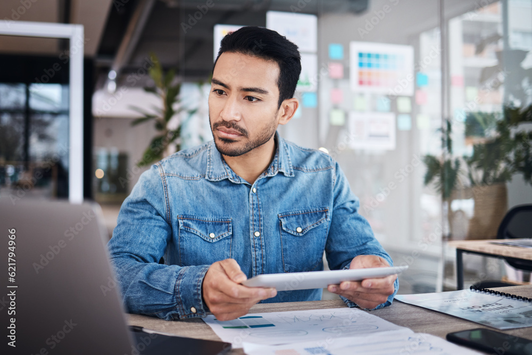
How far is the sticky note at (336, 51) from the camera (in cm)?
390.2
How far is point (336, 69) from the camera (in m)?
3.893
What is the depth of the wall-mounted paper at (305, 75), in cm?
387.9
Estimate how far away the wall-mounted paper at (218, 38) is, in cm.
401.2
